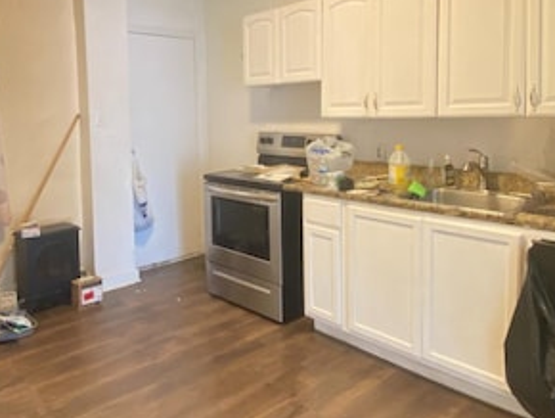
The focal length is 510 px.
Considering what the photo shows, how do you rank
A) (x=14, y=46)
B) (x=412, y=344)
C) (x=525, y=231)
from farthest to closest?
(x=14, y=46) → (x=412, y=344) → (x=525, y=231)

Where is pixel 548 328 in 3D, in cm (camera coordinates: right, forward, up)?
(97, 205, -42)

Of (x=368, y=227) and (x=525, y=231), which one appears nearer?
(x=525, y=231)

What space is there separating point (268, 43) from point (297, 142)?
2.53 ft

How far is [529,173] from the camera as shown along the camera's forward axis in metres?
2.79

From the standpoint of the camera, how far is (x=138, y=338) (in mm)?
3028

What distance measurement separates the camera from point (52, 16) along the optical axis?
335 cm

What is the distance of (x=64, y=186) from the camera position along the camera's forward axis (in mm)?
3632

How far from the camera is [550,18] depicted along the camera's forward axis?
7.46 feet

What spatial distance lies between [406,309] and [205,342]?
1.13 m

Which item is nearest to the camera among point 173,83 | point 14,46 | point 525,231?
point 525,231

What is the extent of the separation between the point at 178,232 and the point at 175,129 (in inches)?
36.5

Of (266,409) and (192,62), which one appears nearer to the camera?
(266,409)

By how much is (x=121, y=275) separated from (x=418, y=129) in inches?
93.5

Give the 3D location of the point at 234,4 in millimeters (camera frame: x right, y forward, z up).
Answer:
(-384, 4159, 1753)

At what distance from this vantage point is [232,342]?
9.93ft

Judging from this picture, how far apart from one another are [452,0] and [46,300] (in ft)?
9.99

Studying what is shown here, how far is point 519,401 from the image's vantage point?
2.21m

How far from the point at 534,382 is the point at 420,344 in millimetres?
617

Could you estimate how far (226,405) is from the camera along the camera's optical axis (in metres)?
2.41

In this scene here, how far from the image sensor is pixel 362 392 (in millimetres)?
2587

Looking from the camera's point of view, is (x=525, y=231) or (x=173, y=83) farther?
(x=173, y=83)

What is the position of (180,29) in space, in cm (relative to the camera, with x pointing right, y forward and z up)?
(-87, 426, 159)
